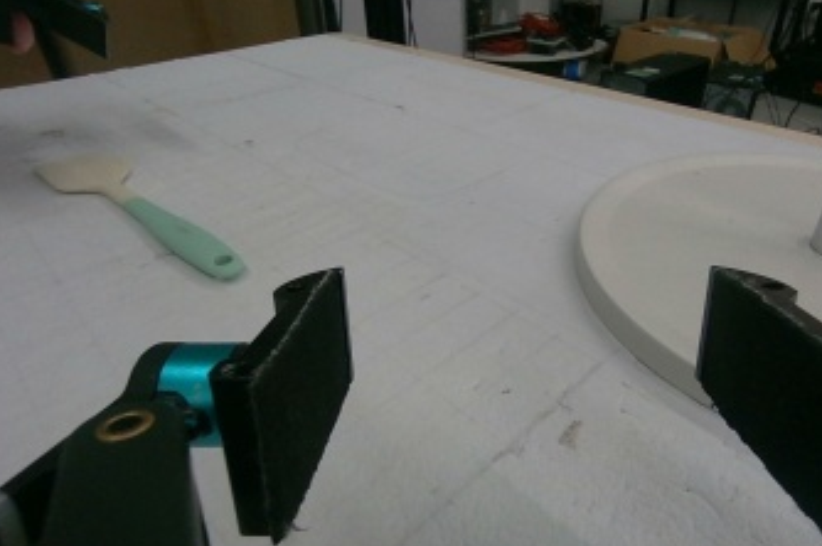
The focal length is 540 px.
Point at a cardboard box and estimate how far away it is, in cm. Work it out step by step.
Location: (660, 35)
Edges: (619, 39), (764, 44)
Size in the image = √((764 - 619)² + (44 - 39)²) = 145 px
True size ≈ 63.1 cm
Distance = focal length × true size / size in the image = 540 × 63.1 / 145 = 235.0 cm
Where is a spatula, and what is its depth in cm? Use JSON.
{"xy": [94, 173], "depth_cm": 32.3}
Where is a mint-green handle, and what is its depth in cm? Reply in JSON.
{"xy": [180, 237], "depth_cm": 25.3}
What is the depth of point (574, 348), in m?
0.188
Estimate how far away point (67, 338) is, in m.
0.197
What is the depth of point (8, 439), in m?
0.159
